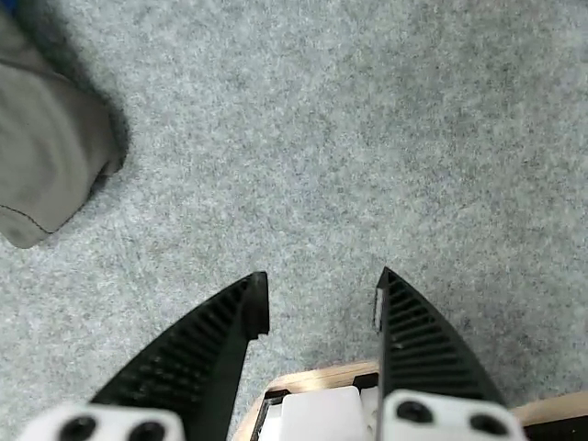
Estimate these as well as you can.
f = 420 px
How much distance separates the camera from the olive garment at (46, 156)? Roughly is fine.
Answer: 216 mm
At what distance from the camera does the spot at pixel (577, 96) appear? Roughly is fine.
Answer: 211 mm
What distance is the spot at pixel (165, 302) from the camera at? Roughly is fine.
Answer: 256 mm
What depth does the camera see the spot at pixel (50, 96) at? Roughly is fine.
Answer: 204 mm
